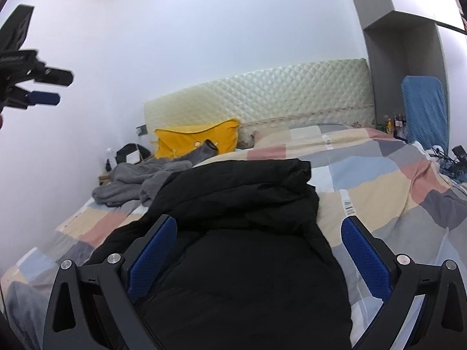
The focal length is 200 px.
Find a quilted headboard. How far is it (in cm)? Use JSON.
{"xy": [331, 91], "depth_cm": 119.5}
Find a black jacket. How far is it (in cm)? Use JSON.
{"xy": [250, 283], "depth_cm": 26.0}
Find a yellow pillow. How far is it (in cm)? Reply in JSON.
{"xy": [176, 141], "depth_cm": 127.8}
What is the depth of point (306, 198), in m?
0.443
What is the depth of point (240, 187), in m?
0.430
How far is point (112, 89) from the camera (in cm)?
147.1
